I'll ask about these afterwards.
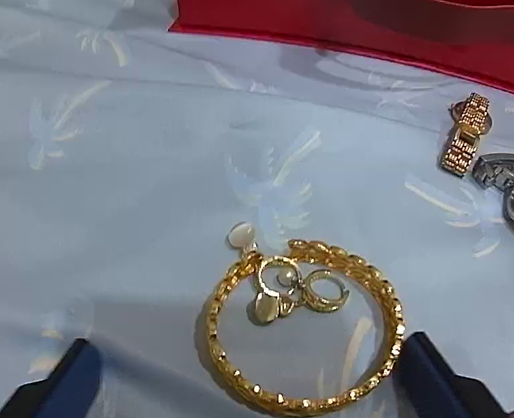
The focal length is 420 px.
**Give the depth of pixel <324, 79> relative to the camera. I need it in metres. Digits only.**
0.21

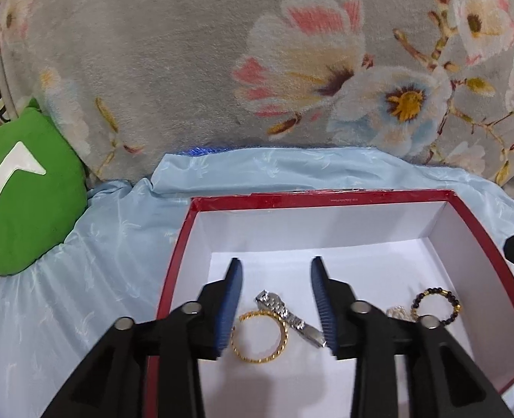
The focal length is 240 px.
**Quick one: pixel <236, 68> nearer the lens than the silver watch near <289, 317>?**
no

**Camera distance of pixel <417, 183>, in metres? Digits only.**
0.30

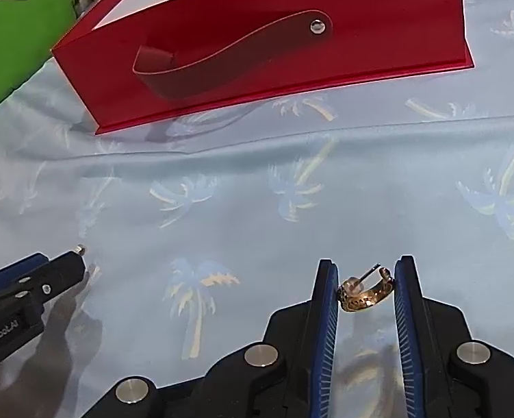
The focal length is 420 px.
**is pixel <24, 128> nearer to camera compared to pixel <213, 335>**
no

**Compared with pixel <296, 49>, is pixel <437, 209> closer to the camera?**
yes

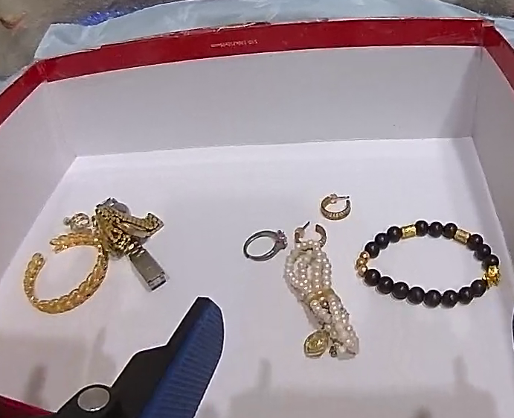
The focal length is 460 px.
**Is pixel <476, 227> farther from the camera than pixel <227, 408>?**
yes

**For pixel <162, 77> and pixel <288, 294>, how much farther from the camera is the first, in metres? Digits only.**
0.07

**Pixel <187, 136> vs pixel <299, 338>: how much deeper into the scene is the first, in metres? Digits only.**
0.12

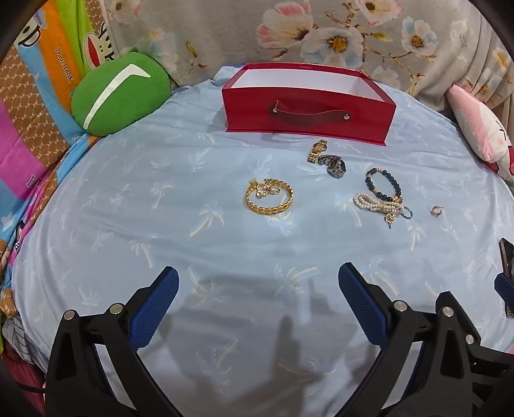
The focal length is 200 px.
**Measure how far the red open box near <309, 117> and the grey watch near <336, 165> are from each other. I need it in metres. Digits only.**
0.10

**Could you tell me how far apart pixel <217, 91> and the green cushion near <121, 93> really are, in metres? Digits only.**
0.32

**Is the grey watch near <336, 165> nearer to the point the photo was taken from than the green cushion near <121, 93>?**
yes

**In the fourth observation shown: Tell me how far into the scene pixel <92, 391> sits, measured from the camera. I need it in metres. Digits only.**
0.08

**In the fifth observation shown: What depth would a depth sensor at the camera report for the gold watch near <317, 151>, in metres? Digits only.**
0.30

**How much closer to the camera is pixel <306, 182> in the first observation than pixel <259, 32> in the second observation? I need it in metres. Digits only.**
0.07

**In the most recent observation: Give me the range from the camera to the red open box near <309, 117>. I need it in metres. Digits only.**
0.30

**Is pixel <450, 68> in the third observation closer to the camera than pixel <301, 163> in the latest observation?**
yes

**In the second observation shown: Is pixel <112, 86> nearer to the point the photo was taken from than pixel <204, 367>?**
no

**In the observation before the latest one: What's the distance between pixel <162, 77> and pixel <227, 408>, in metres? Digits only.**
0.21

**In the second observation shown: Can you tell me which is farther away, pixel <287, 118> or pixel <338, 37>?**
pixel <287, 118>

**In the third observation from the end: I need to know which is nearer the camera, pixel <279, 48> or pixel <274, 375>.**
pixel <274, 375>

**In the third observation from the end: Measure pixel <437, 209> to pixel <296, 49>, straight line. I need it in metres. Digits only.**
0.15

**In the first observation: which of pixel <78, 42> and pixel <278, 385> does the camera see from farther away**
pixel <78, 42>

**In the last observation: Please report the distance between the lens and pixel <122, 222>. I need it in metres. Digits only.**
0.24

